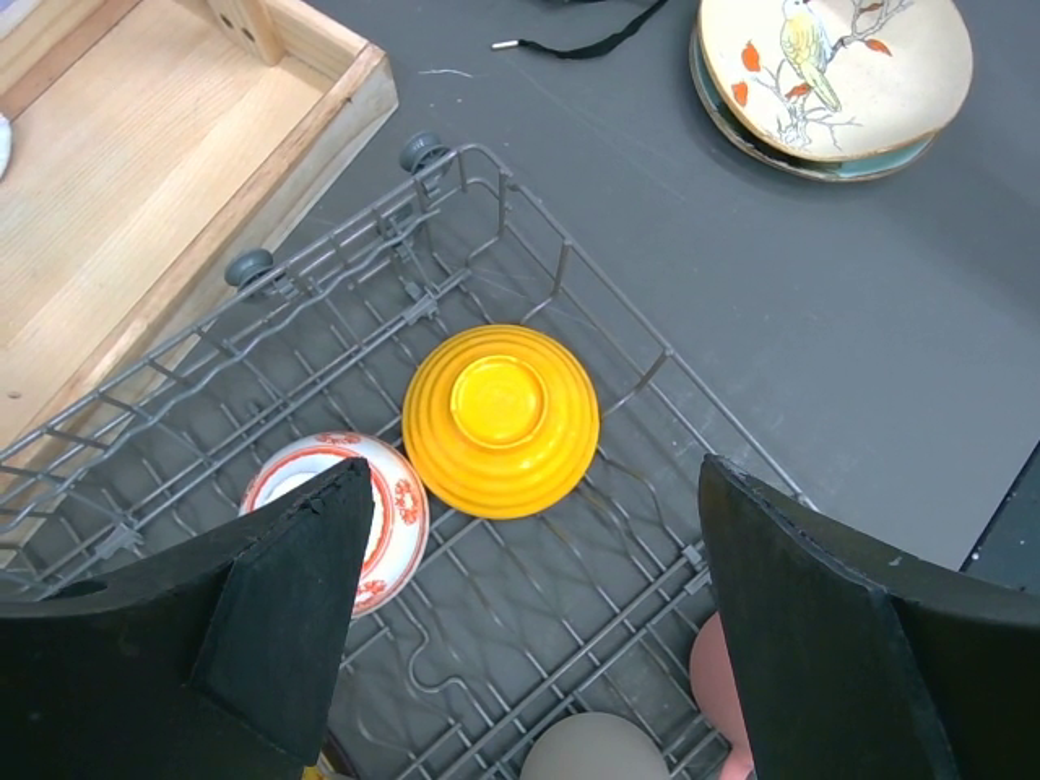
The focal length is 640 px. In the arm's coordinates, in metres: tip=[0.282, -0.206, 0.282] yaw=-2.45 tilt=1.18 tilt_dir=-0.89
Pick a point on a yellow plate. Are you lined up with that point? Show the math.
Yellow plate: at (499, 402)
Where the gripper would land if it went straight down: (530, 549)
Offset right in the picture ~ -0.017 m
Offset up in the picture ~ 0.078 m
Picture right, in the arm's axes = (cos(yaw), sin(yaw)) = (cos(-2.45), sin(-2.45)) = (-0.770, -0.638)
Picture up, in the arm's axes = (-sin(yaw), cos(yaw)) = (0.638, -0.770)
Move = offset right * picture right + offset up * picture up = -0.017 * (-0.770, -0.638) + 0.078 * (0.638, -0.770) = (0.063, -0.049) m
New position = tip + move = (0.282, -0.206) + (0.063, -0.049) = (0.345, -0.255) m
Distance to move = sqrt(0.063**2 + (-0.049)**2) = 0.080 m
Lined up (within 0.02 m)? 0.080 >= 0.02, so no
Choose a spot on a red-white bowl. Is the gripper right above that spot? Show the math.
Red-white bowl: at (398, 535)
Where the gripper would land if it went straight down: (530, 549)
Offset right in the picture ~ -0.074 m
Offset up in the picture ~ 0.004 m
Picture right, in the arm's axes = (cos(yaw), sin(yaw)) = (cos(-2.45), sin(-2.45)) = (-0.770, -0.638)
Picture up, in the arm's axes = (-sin(yaw), cos(yaw)) = (0.638, -0.770)
Move = offset right * picture right + offset up * picture up = -0.074 * (-0.770, -0.638) + 0.004 * (0.638, -0.770) = (0.060, 0.044) m
New position = tip + move = (0.282, -0.206) + (0.060, 0.044) = (0.342, -0.162) m
Distance to move = sqrt(0.060**2 + 0.044**2) = 0.074 m
Lined up (within 0.02 m)? 0.074 >= 0.02, so no
